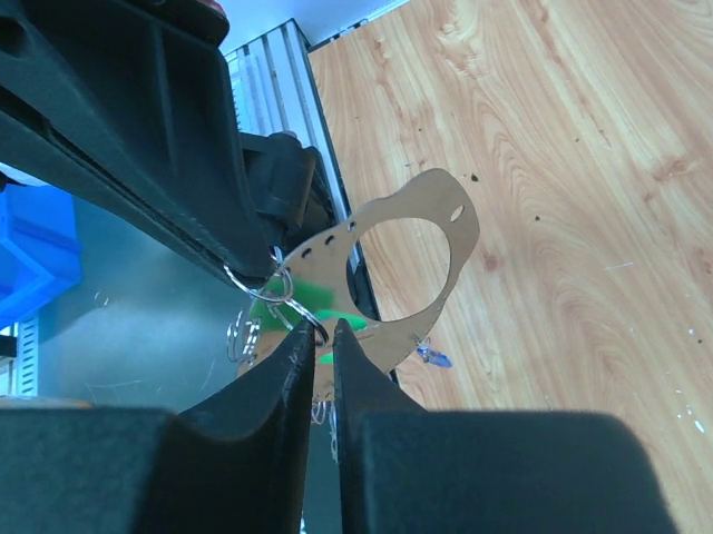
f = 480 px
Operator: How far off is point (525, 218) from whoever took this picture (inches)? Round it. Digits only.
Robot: 18
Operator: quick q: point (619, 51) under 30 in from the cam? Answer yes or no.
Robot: Yes.
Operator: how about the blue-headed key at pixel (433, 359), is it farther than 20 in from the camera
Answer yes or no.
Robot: No.
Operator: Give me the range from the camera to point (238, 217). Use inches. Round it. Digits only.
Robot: 5
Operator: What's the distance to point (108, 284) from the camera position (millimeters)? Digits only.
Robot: 617
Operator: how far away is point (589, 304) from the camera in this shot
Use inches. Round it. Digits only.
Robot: 16
